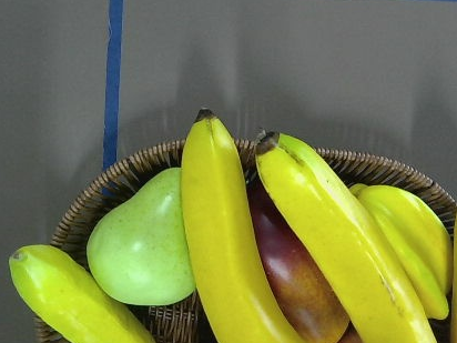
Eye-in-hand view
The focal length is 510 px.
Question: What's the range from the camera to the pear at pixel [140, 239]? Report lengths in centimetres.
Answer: 31.1

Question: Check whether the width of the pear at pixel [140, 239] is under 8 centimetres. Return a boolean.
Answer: true

